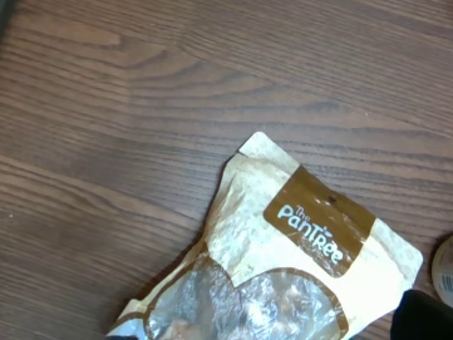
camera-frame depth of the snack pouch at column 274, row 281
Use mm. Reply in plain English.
282 mm from the camera.
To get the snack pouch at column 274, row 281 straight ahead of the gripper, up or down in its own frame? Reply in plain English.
It's down in the gripper's frame.
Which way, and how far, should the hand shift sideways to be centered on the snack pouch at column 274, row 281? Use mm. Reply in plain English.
Maybe 70 mm right.
